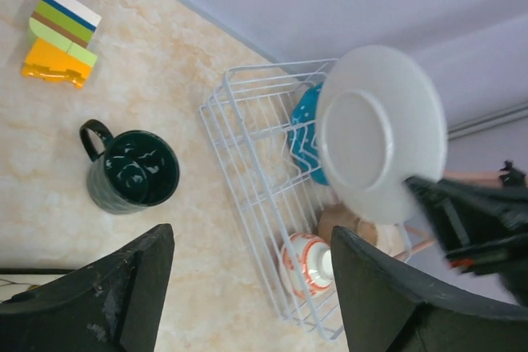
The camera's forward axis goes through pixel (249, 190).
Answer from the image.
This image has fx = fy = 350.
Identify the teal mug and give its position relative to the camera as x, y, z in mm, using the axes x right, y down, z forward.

(-154, -24, 463)

